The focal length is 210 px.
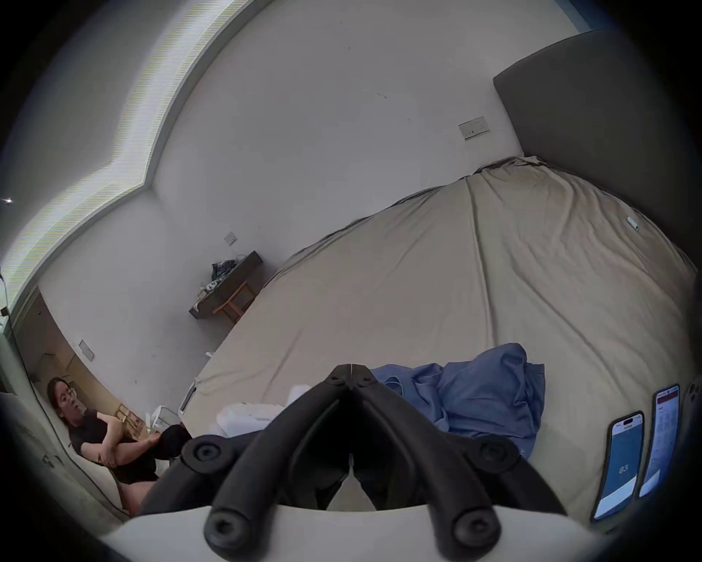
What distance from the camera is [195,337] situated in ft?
6.16

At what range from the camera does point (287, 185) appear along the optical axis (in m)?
1.38

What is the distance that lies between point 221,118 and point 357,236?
1468 millimetres

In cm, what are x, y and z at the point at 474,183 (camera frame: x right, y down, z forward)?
(63.7, -50.4, 87.1)

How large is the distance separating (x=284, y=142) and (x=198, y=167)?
99.0 centimetres

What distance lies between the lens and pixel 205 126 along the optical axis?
1.13 meters

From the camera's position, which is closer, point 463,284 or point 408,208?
point 463,284

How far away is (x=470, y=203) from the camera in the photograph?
734mm

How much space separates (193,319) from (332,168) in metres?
2.16

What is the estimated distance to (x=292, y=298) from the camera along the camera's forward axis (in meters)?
1.00

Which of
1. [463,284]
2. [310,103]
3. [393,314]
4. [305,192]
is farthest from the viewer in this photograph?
[305,192]

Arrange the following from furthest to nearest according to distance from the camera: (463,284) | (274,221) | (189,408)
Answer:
1. (274,221)
2. (189,408)
3. (463,284)

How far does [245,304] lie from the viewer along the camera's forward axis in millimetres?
1759

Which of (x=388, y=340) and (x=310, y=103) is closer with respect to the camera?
(x=388, y=340)

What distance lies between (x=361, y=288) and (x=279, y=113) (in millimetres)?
1292

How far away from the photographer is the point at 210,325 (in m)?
2.05

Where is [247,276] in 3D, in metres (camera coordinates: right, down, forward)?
(-0.939, -0.043, 1.737)

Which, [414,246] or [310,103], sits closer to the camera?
[414,246]

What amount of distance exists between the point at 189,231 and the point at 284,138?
171.0 cm

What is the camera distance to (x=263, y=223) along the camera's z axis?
164.6 centimetres

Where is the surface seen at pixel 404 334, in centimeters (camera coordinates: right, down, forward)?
(11.9, 11.9, 44.6)

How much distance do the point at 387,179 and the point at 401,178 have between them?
0.09m

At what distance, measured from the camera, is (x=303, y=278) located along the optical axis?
1.14 m
